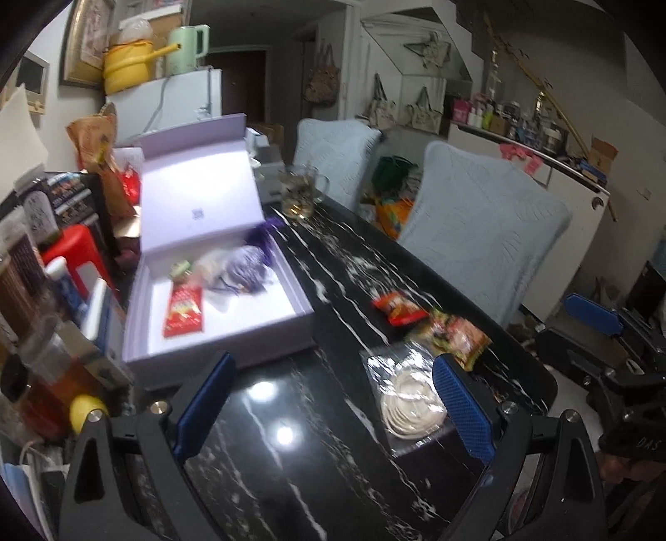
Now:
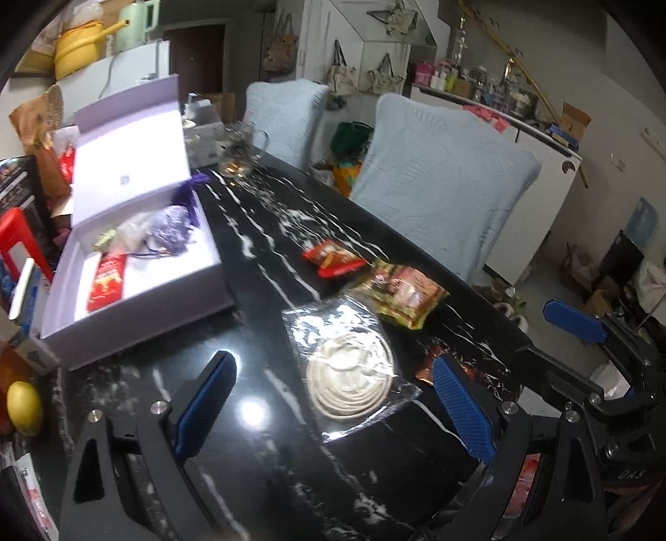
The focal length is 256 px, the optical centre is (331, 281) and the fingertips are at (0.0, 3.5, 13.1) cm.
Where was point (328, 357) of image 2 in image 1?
[399, 390]
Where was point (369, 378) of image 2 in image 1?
[430, 407]
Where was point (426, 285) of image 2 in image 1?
[474, 334]
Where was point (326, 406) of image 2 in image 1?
[396, 429]
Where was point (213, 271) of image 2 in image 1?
[306, 317]
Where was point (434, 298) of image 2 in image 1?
[480, 345]
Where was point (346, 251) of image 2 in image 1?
[410, 302]
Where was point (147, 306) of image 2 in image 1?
[233, 343]
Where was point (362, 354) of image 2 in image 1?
[425, 388]
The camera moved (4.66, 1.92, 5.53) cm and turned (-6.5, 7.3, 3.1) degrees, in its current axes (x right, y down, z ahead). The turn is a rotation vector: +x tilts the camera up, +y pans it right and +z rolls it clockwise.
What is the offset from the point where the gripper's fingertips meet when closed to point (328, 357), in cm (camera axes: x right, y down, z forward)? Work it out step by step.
Same point in image 1: (399, 390)
Lens distortion: too large to triangulate
Estimated depth ≈ 20.9 cm
Right of the camera ≈ -0.2 cm
Down from the camera ≈ 6.4 cm
Offset = (right, down, depth) − fingertips = (-0.2, 6.4, 20.9) − (0.0, 3.5, 13.1) = (-0.2, 2.9, 7.8) cm
Is that point where the fingertips would close? no
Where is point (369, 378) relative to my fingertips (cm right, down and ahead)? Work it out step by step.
Same point in image 1: (430, 407)
Lens distortion: too large to triangulate
Estimated depth ≈ 19.3 cm
Right of the camera ≈ 3.0 cm
Down from the camera ≈ 7.8 cm
Offset = (right, down, depth) − fingertips = (3.0, 7.8, 19.3) − (0.0, 3.5, 13.1) = (3.0, 4.3, 6.2) cm
Is that point where the fingertips would close? no
